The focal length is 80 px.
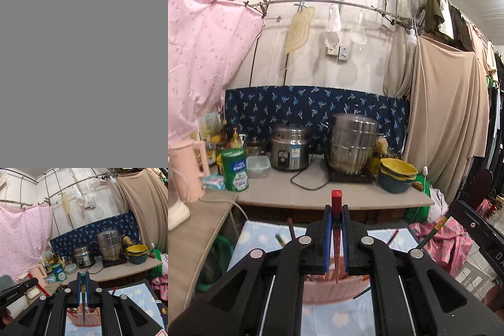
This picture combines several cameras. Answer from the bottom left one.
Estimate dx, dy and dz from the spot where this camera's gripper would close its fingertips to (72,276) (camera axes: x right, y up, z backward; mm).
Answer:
(-132, -234, -762)

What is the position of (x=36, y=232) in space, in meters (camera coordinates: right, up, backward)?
(-0.717, 0.295, -1.027)

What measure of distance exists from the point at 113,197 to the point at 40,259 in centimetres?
151.2

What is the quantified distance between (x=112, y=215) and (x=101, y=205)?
0.227 metres

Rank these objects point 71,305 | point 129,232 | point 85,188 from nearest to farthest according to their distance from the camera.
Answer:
point 71,305, point 129,232, point 85,188

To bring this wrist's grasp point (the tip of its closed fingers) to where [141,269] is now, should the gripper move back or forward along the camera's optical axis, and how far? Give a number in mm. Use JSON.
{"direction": "forward", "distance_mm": 436}

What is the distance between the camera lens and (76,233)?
119.6 centimetres

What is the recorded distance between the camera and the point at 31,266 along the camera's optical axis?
0.867 metres

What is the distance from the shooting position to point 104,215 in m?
1.148

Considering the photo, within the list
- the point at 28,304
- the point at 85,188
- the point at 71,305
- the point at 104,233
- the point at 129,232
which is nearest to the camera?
the point at 71,305

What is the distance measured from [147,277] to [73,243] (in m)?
1.155

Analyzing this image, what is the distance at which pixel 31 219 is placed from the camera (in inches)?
37.17

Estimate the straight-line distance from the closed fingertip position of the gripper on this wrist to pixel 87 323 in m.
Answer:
0.327

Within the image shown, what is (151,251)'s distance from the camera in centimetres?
83.8

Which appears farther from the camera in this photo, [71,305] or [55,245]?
[55,245]

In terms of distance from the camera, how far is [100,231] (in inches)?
43.62

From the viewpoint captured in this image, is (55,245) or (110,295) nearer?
(110,295)

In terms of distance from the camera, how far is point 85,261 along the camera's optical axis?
969 millimetres

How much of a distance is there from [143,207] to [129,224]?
0.343m

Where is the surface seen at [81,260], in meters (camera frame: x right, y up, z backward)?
(-0.034, -0.107, -0.969)

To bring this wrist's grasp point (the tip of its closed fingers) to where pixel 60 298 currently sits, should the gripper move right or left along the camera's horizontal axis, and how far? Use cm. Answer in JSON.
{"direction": "left", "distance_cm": 2.2}

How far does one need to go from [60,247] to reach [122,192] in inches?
52.85

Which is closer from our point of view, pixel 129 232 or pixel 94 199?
pixel 129 232

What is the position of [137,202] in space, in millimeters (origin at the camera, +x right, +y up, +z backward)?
(702, 659, -734)

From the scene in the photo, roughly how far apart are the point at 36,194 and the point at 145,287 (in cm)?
221.6

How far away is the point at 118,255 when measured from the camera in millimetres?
807

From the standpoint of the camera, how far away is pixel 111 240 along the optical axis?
76.0cm
